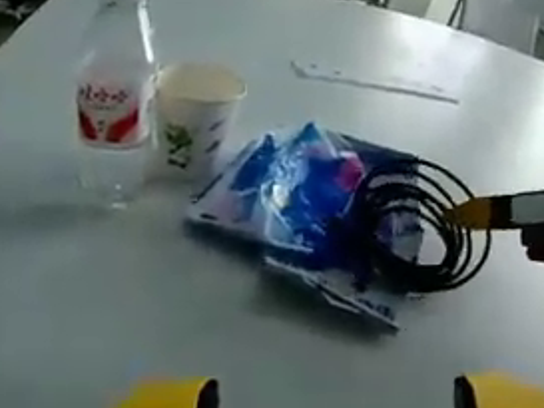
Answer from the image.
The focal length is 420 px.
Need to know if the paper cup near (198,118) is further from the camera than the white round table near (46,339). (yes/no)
Yes.
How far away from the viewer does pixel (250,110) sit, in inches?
About 18.3 inches.
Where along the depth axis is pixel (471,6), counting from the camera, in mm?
About 1399 millimetres.
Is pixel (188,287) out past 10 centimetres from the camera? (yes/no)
Yes.
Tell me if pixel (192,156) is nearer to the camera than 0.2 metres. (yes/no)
No.
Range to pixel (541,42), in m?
About 2.092 metres.
